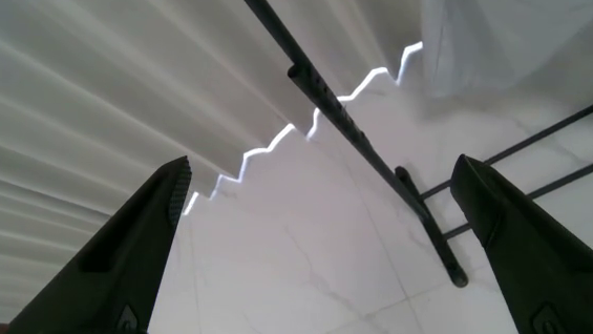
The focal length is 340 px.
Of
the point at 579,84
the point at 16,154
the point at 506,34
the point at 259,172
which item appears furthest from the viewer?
the point at 259,172

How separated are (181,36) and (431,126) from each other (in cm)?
87.1

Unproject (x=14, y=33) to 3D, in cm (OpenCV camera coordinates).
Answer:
(-75.9, -36.0, 89.6)

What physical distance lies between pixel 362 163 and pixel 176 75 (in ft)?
2.361

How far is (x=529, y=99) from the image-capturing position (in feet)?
3.384

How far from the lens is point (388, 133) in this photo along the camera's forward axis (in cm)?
124.3

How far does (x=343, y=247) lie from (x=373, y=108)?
0.551m

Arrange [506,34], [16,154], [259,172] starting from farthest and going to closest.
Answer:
[259,172] > [16,154] > [506,34]

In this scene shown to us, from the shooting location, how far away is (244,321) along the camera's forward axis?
48.32 inches

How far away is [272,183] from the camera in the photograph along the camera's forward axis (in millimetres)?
1447

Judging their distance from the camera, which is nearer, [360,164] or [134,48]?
[134,48]

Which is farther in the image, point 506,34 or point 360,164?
point 360,164

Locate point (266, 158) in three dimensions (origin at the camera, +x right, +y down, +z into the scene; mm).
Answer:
(-139, -40, 1534)

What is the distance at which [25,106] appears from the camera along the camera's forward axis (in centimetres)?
104.7

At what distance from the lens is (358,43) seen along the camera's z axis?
1.226 m

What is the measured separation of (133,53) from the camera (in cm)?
104.1

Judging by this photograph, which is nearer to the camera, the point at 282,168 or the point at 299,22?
the point at 299,22

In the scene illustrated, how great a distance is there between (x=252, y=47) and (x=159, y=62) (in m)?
0.307

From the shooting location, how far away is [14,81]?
98.5 centimetres

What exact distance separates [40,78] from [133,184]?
1.802ft

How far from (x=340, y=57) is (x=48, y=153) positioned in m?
1.116

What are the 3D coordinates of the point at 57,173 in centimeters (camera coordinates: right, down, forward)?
(-91.8, 2.6, 127.1)

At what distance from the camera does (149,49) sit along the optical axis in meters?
1.046
